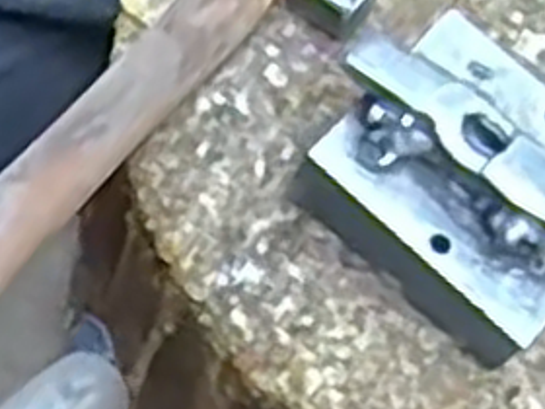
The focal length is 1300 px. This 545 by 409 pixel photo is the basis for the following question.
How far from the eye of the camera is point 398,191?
1.405ft

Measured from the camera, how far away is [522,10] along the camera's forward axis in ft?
1.680

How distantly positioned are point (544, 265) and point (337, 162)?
0.073 m

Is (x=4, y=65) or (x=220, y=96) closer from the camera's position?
(x=220, y=96)

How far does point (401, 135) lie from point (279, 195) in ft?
0.184

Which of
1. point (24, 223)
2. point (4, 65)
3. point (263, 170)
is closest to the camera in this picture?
point (24, 223)

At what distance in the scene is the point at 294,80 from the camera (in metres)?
0.480

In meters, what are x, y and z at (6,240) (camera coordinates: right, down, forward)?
(-0.085, 0.012, 0.415)

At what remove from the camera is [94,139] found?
43.3cm

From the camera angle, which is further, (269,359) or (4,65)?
(4,65)

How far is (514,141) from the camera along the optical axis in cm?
42.4

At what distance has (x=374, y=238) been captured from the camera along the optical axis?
441 millimetres

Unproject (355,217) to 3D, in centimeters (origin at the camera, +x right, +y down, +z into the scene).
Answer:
(2.8, 0.4, 44.4)

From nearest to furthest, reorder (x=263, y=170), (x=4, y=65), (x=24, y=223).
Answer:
(x=24, y=223), (x=263, y=170), (x=4, y=65)

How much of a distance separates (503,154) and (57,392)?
0.216 metres

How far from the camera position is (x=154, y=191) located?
0.454 metres

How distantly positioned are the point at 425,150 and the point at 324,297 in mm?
62

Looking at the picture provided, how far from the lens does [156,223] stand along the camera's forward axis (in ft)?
1.482

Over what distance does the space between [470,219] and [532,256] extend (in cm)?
2.3

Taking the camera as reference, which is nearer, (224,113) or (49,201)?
(49,201)

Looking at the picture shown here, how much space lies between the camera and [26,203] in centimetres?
41.9

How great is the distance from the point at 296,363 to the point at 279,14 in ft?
0.436

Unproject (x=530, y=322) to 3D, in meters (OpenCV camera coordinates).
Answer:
(0.081, 0.037, 0.424)
